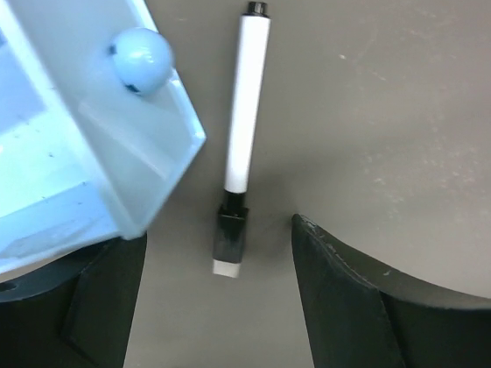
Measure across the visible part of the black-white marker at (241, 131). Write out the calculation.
True size ≈ 11.2 cm
Opposite edges: (225, 275), (257, 2)
Size in pixels = sqrt((257 - 225)^2 + (275 - 2)^2) = 275 px
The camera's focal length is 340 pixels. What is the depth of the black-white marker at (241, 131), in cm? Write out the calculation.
Depth = focal length * true size / size in pixels = 340 * 11.2 / 275 = 13.8 cm
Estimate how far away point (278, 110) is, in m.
0.14
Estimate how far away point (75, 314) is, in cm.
8.1
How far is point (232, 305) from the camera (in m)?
0.17
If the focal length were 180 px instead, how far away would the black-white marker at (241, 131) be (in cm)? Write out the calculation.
Depth = focal length * true size / size in pixels = 180 * 11.2 / 275 = 7.3 cm
